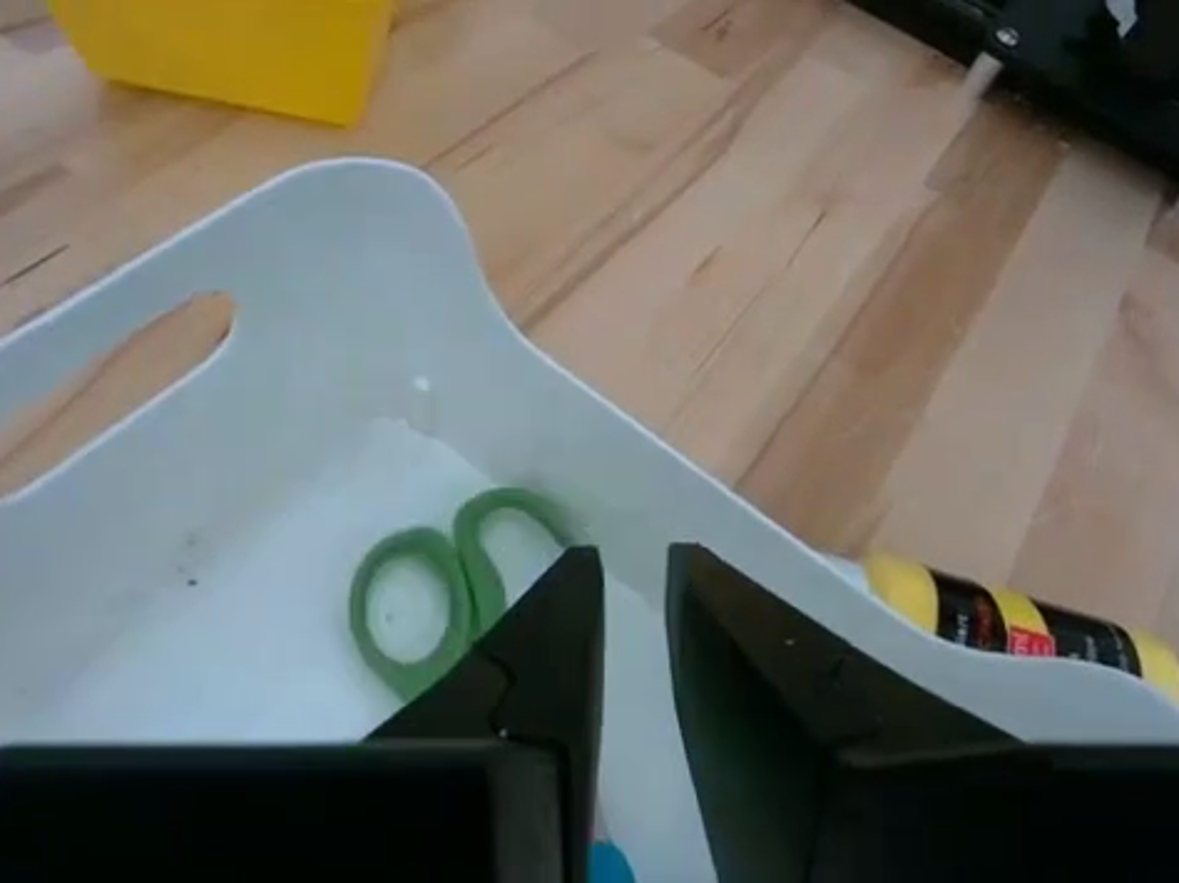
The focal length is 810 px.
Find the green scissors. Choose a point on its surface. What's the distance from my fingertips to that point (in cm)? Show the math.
Where the fingertips would meet: pixel (644, 586), depth ≈ 11.0 cm
Green scissors: pixel (456, 558), depth ≈ 19.5 cm
Ahead = object depth - fingertip depth = 19.5 - 11.0 = 8.5 cm
Right of the fingertips ≈ -3.8 cm
Down from the fingertips ≈ 0.8 cm
Distance = √(ahead² + right² + down²) = √(8.5² + (-3.8)² + 0.8²) = 9.3 cm
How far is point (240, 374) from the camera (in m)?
0.17
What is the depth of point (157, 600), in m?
0.18
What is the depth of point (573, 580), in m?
0.09
